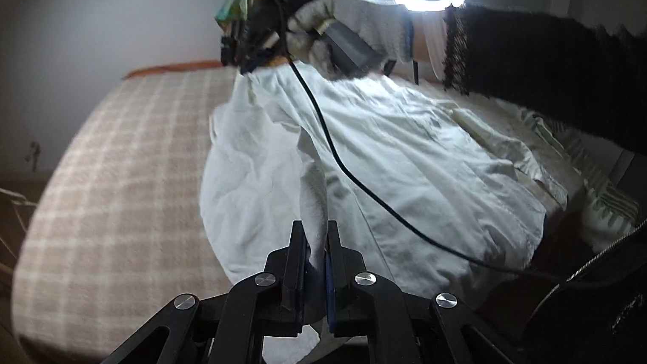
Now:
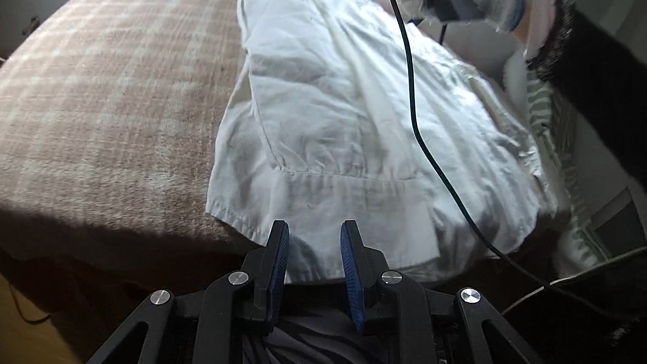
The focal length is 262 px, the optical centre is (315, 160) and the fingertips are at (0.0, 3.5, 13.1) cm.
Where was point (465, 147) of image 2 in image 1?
[457, 198]
